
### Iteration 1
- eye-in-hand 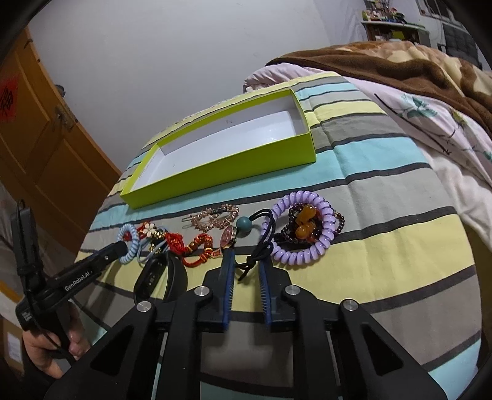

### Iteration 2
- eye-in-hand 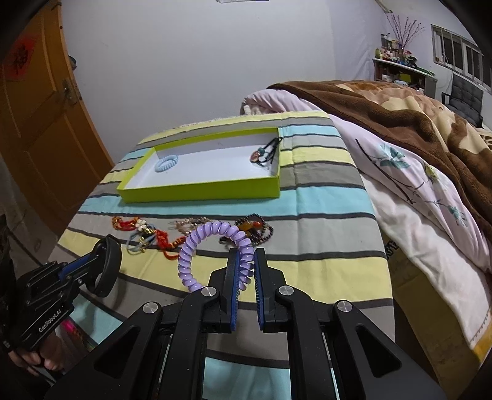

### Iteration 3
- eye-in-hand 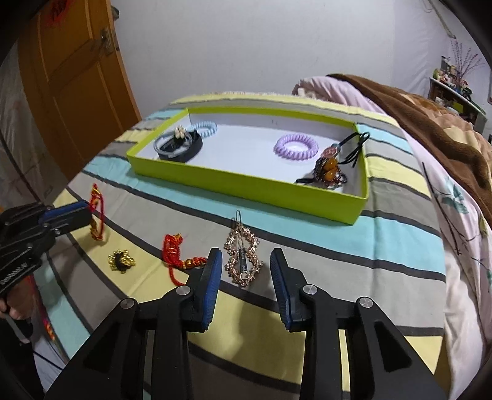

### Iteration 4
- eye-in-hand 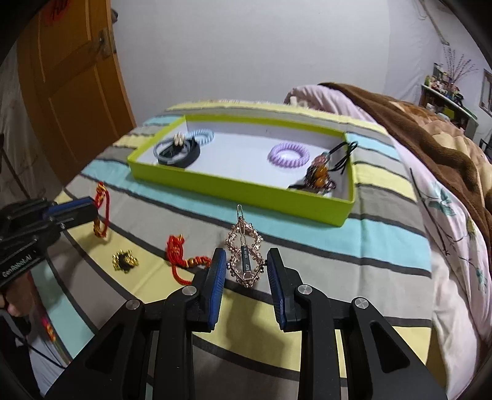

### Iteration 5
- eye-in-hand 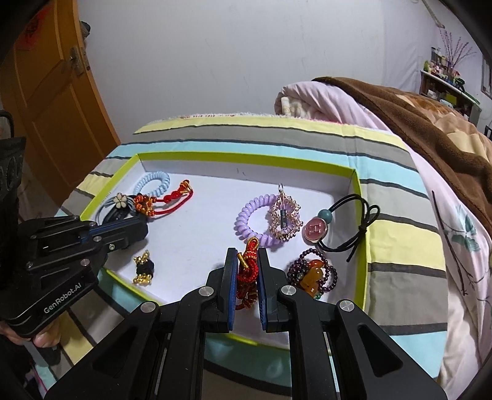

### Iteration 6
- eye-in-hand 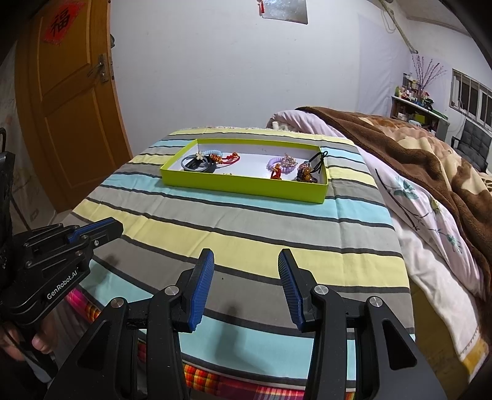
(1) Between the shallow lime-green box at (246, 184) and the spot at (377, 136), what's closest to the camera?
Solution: The shallow lime-green box at (246, 184), by the look of it.
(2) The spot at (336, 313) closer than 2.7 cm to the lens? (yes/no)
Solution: no
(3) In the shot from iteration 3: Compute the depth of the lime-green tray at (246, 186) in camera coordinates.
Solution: 16.3 cm.
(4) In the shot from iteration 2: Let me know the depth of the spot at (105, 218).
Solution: About 28.7 cm.
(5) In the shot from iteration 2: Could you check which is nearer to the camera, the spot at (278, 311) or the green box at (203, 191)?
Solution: The spot at (278, 311).
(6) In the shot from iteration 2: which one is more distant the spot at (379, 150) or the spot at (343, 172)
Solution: The spot at (379, 150), I'd say.
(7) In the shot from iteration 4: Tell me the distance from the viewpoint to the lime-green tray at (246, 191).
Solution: Close to 17.9 cm.
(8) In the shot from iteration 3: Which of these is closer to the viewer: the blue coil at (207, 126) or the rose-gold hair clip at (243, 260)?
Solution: The closer one is the rose-gold hair clip.
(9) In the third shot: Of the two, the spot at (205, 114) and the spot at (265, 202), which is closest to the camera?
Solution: The nearer one is the spot at (265, 202).
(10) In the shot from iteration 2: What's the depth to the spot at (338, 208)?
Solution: The depth is 20.7 cm.
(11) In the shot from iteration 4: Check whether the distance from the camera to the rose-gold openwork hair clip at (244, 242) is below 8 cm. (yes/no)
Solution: no
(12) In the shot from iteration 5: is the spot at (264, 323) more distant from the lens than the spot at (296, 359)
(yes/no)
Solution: yes
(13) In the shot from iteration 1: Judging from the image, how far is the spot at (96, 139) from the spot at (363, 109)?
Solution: roughly 156.9 cm
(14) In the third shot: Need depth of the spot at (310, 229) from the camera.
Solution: The depth is 15.2 cm.
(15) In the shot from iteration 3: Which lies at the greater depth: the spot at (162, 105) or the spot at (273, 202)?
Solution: The spot at (162, 105) is more distant.
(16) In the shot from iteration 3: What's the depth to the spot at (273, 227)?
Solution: That's 15.7 cm.
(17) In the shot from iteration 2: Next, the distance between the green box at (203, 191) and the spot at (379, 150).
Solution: That's roughly 39.1 cm.
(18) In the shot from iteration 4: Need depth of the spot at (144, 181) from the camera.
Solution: It's roughly 23.8 cm from the lens.
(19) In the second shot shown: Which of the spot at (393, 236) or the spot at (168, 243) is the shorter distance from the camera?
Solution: The spot at (168, 243) is the nearer one.
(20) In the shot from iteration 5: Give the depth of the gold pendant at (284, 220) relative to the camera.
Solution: Estimated at 14.4 cm.
